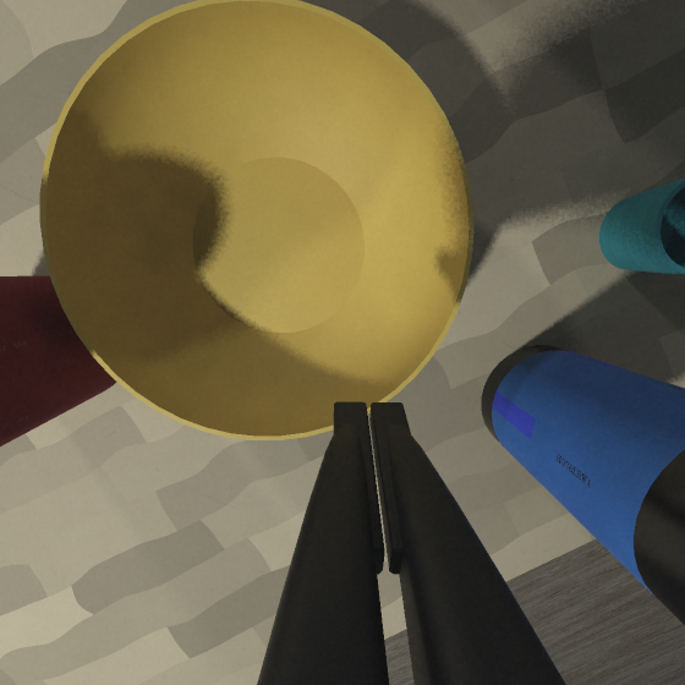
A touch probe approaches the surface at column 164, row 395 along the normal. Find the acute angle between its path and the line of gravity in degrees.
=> about 84 deg
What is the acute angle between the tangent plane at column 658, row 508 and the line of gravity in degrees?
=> about 0 deg
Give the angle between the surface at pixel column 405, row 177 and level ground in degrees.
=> about 50 deg
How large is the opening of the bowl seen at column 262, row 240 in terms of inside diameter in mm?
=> about 158 millimetres
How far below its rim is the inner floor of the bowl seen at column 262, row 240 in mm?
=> about 53 millimetres
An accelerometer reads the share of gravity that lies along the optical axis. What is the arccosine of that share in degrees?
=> about 11 deg
